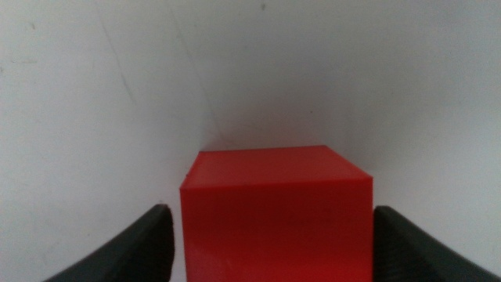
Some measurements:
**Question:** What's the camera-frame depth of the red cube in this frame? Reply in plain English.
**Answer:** It's 95 mm away.

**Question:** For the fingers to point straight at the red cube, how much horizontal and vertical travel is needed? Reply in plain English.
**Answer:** Move 1 mm to the right and 22 mm up to align with the red cube.

